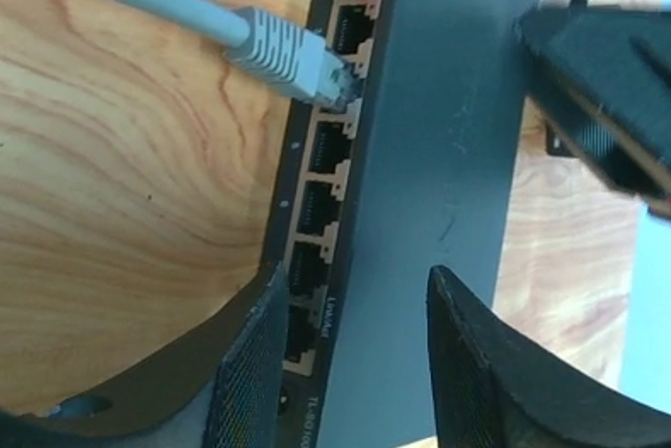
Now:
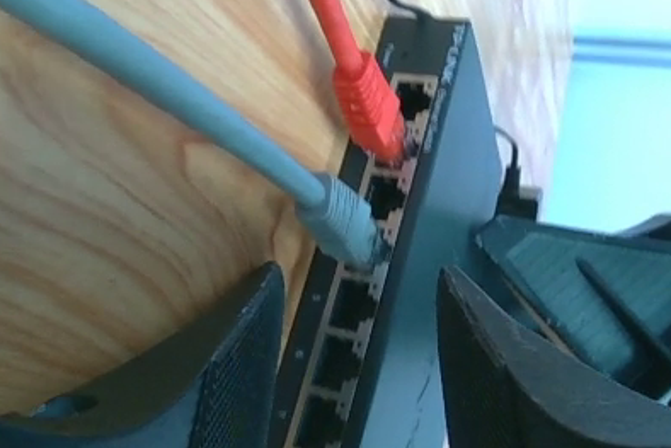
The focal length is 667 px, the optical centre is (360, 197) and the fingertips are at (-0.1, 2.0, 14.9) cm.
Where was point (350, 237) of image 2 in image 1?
[297, 75]
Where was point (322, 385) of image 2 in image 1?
[307, 232]
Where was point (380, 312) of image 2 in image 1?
[356, 150]
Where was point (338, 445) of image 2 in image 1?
[324, 288]
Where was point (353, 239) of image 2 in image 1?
[303, 76]
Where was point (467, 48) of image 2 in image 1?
out of view
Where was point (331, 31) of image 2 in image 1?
out of view
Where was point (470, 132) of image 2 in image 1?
out of view
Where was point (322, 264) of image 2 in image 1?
[299, 112]
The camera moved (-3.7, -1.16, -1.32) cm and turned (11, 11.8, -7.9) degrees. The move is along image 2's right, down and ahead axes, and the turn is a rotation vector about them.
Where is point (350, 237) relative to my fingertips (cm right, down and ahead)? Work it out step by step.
Same point in image 1: (297, 75)
Lens distortion: small
Without the rotation = (297, 75) rotated by (-11, -11.8, 7.9) degrees = (165, 185)
Parallax in x = 165 - 350 = -185 px
Pixels from centre = 165 - 360 = -195 px
Depth = (focal length · move right - pixels from centre · move ahead) / parallax = (667 · (-3.7) - (-195) · (-1.32)) / (-185) = (-2467.9 - 257.4) / (-185) = -2725.3 / (-185) = 14.7 cm
Right of the camera = (x - centre x) · depth / focal length = (350 - 360) · 14.7 / 667 = -0.2 cm
Down from the camera = (y - centre y) · depth / focal length = (237 - 197) · 14.7 / 667 = 0.9 cm
From the fingertips = (right, down, depth) - fingertips = (-0.2, 0.9, 14.7) - (-0.1, 2.0, 14.9) = (-0.1, -1.1, -0.2) cm
Between the fingers? maybe
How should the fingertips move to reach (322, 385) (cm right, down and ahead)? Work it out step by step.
Same point in image 1: (307, 232)
Lens distortion: small
Without the rotation = (307, 232) rotated by (-11, -11.8, 7.9) degrees = (147, 349)
Parallax in x = 147 - 322 = -175 px
Pixels from centre = 147 - 360 = -213 px
Depth = (focal length · move right - pixels from centre · move ahead) / parallax = (667 · (-3.7) - (-213) · (-1.32)) / (-175) = (-2467.9 - 281.16) / (-175) = -2749.06 / (-175) = 15.7 cm
Right of the camera = (x - centre x) · depth / focal length = (322 - 360) · 15.7 / 667 = -0.9 cm
Down from the camera = (y - centre y) · depth / focal length = (385 - 197) · 15.7 / 667 = 4.4 cm
From the fingertips = (right, down, depth) - fingertips = (-0.9, 4.4, 15.7) - (-0.1, 2.0, 14.9) = (-0.8, 2.4, 0.8) cm
Between the fingers? no
